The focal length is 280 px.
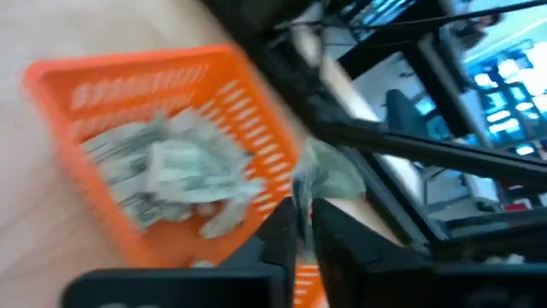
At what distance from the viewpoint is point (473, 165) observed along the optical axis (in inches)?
10.52

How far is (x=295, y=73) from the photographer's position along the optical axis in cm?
29.4

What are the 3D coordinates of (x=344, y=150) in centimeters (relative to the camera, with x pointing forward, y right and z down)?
(31.7, 7.8, -0.8)

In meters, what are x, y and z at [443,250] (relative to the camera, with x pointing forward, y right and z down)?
(0.358, 0.219, 0.122)

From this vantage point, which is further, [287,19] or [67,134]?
[287,19]

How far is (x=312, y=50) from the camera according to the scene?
374mm

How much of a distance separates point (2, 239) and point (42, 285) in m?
0.025

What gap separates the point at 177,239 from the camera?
161mm

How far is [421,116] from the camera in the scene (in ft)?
6.462

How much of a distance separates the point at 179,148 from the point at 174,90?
0.128 feet

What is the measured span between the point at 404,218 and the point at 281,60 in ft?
0.854

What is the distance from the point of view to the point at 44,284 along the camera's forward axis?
11.9 cm

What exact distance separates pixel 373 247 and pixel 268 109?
0.127 meters

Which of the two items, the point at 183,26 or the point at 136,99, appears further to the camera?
the point at 183,26

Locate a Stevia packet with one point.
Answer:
(329,174)

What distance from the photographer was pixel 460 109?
0.779m

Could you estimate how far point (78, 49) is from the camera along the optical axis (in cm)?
17.0

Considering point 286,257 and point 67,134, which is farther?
point 67,134
